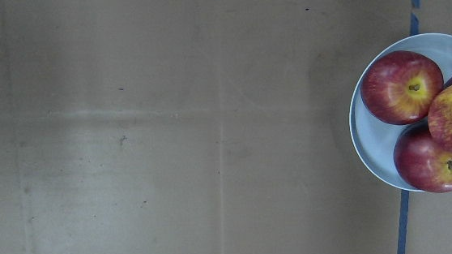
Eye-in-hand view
Q: More than 2 inches wide: is that true of the apple located at (402, 81)? Return a boolean.
A: True
Q: what depth is the apple located at (402, 81) at
A: 15.3 inches.
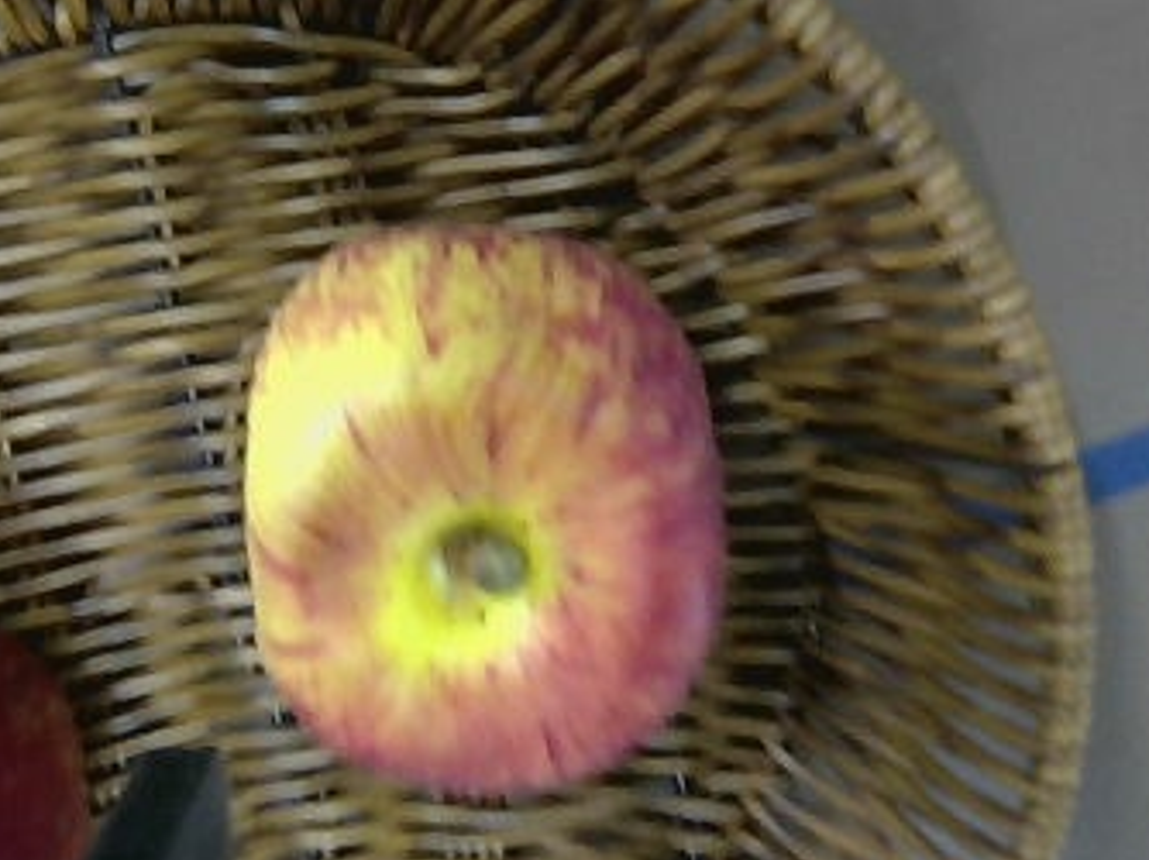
Q: what depth is the apple located at (483, 469) at
A: 8.2 inches.
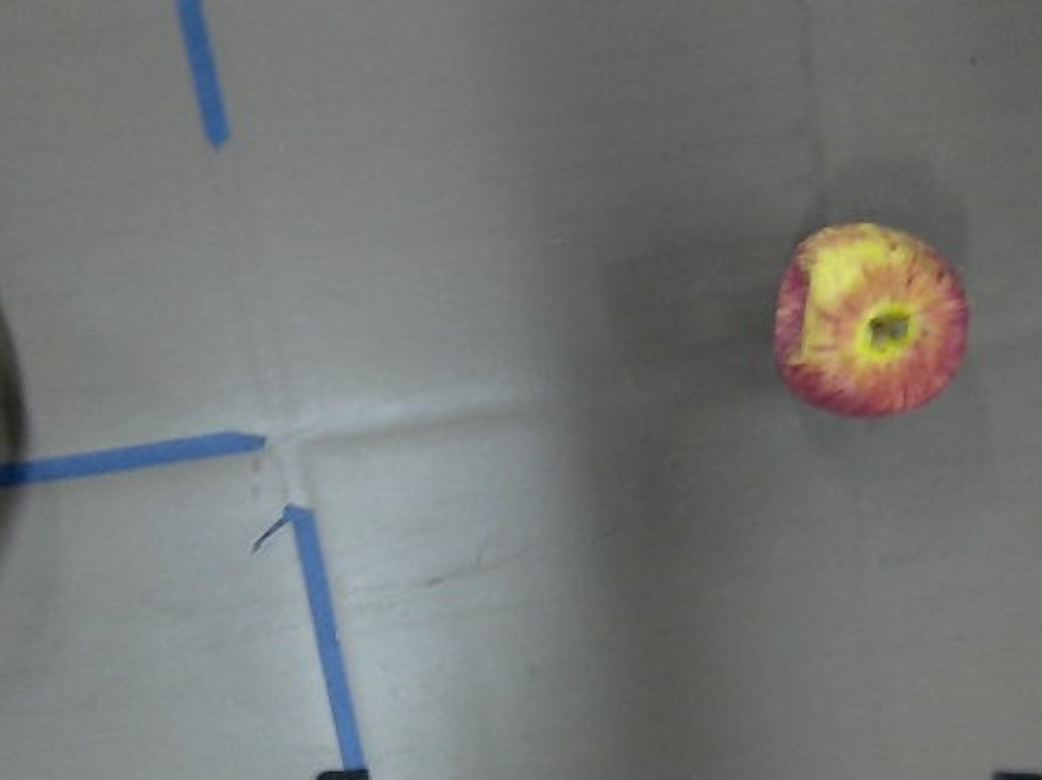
Q: what depth is the apple located at (869, 306) at
A: 13.8 inches.
